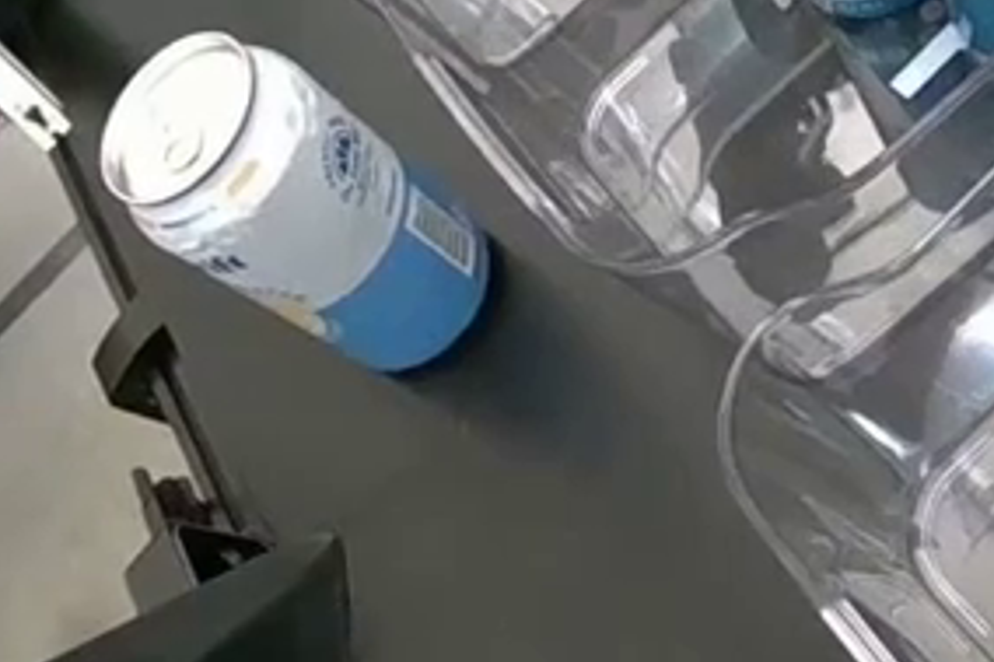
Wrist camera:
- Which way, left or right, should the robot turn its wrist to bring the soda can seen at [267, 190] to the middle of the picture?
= left
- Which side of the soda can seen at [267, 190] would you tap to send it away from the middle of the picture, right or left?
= right
